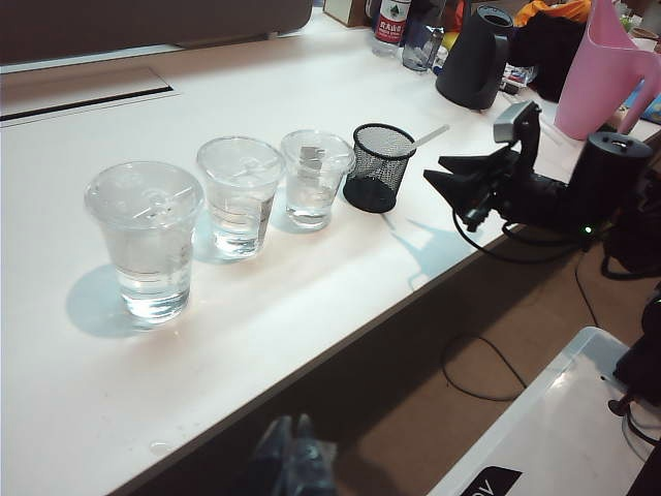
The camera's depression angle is 43°.
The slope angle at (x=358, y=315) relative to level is 0°.
